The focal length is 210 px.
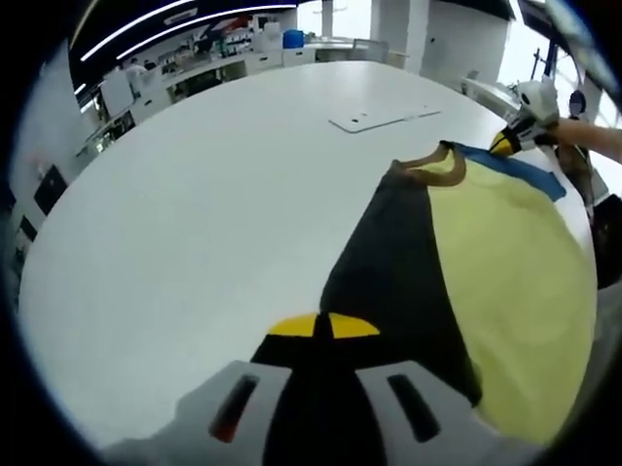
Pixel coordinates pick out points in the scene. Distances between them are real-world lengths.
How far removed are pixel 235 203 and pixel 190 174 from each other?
0.104 m

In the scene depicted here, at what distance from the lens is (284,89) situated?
414 millimetres

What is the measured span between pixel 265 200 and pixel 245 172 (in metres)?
0.056

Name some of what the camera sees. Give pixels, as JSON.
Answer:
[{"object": "yellow t-shirt", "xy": [506, 263]}]

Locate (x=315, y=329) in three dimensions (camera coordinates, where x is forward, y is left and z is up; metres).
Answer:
(0.093, -0.002, -0.047)

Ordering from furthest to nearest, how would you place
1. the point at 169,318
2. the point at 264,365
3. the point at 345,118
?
the point at 345,118 → the point at 169,318 → the point at 264,365

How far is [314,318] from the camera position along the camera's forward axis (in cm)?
10.2

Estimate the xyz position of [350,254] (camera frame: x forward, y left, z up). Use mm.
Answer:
(154, -30, -16)

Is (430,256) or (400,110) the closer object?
(430,256)

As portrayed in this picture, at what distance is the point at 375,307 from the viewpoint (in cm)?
12.1

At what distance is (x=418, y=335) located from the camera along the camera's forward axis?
0.105m

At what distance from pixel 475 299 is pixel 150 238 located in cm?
31.6

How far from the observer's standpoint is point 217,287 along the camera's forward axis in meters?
0.145

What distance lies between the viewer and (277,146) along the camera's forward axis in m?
0.250

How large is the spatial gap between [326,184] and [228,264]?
0.121 meters

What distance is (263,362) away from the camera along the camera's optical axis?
0.068 metres

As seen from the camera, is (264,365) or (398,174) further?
(398,174)

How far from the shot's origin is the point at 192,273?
15.2cm
